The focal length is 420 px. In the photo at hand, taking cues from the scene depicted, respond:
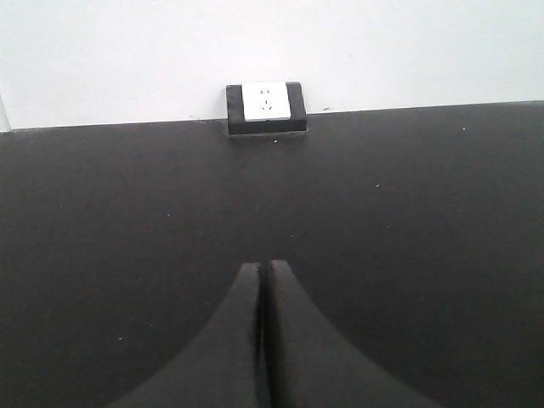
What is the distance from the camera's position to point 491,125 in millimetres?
772

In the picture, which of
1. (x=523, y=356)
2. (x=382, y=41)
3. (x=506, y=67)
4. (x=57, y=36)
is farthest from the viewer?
(x=506, y=67)

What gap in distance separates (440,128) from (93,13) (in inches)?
25.43

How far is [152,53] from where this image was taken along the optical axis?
77.0cm

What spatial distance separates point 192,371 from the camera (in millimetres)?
67

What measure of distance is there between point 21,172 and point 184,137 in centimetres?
26.6

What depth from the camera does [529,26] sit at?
2.657ft

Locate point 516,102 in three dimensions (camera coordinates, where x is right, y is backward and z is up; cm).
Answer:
(52.4, -87.9, 17.3)

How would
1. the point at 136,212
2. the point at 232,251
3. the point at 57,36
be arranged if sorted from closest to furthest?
1. the point at 232,251
2. the point at 136,212
3. the point at 57,36

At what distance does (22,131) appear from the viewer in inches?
31.74

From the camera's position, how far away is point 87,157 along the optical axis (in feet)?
2.293

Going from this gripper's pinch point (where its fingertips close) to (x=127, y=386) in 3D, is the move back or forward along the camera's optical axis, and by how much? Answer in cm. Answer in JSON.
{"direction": "forward", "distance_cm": 21.6}

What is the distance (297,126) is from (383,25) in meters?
0.247

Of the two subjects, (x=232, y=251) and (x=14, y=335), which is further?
(x=232, y=251)

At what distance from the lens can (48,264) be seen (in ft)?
1.530

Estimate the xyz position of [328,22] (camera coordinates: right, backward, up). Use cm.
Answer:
(11.8, -77.1, 29.8)

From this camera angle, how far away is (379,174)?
624mm

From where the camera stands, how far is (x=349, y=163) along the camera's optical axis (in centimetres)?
65.7

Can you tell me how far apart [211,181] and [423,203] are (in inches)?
11.68

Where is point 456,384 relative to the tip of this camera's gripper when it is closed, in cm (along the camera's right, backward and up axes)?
(14.9, -20.8, -12.5)

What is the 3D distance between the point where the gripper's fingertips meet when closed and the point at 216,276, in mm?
333

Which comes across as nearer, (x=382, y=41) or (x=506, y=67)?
(x=382, y=41)

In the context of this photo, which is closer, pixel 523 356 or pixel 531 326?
pixel 523 356

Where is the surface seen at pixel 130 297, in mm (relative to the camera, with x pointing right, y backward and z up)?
(-134, -421, -112)

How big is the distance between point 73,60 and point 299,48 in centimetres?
41.4

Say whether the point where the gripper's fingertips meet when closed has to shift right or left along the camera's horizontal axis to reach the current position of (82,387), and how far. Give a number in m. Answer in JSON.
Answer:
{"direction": "left", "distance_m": 0.145}

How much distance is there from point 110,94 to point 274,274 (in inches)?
30.70
